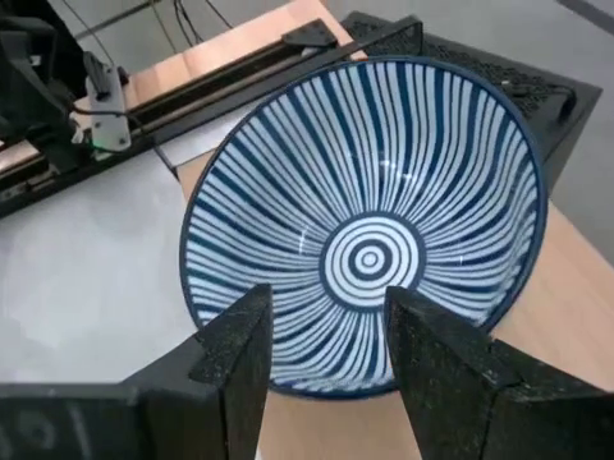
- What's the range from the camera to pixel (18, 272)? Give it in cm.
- The camera is 47.2 cm from pixel (18, 272).
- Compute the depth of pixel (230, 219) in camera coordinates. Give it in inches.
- 6.4 in from the camera.
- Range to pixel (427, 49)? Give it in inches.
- That's 36.7 in.
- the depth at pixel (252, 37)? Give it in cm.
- Close to 61.5 cm.
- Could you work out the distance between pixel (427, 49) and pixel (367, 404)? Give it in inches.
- Straight line: 36.2 in.
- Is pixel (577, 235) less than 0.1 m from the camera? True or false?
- false
